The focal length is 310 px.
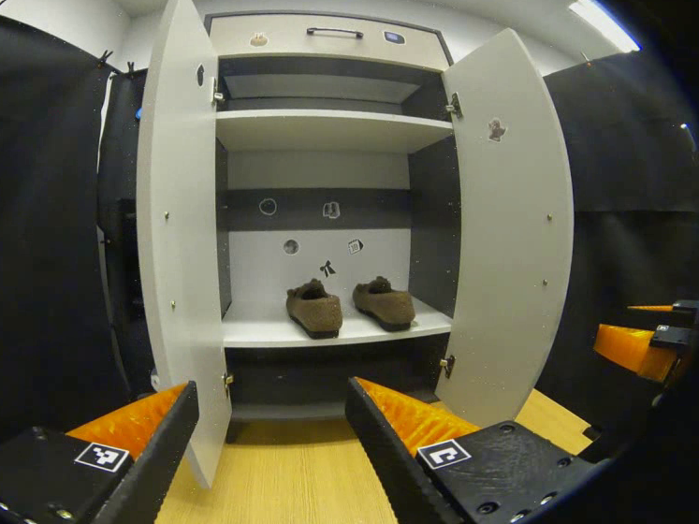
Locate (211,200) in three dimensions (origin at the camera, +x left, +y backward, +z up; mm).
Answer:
(203, -405, 106)

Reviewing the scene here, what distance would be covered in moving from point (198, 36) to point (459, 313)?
2.288 ft

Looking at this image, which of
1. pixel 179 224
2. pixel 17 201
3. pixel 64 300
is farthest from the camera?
pixel 64 300

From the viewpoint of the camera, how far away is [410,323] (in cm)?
57.5

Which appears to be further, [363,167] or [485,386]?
[363,167]

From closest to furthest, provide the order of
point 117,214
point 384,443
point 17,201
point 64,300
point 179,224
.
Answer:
point 384,443, point 179,224, point 17,201, point 64,300, point 117,214

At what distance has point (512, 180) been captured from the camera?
0.409 meters

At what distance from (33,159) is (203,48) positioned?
0.672 meters

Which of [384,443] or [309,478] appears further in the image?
[309,478]

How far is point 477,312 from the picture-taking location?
1.715 feet

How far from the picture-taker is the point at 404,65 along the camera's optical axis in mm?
476

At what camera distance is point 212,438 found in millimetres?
341

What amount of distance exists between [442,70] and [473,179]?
27.3 cm

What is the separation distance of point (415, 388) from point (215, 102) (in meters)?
0.808

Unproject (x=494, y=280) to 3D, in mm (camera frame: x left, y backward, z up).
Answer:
(-255, -478, -36)

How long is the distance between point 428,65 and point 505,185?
1.044 feet

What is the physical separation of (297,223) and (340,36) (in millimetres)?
514

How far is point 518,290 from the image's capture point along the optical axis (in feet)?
1.375

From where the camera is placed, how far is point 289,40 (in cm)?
40.8

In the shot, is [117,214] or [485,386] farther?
[117,214]

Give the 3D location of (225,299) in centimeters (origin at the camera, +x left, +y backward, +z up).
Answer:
(26.9, -60.9, -9.7)

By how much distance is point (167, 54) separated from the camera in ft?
0.583

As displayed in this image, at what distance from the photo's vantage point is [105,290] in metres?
0.827
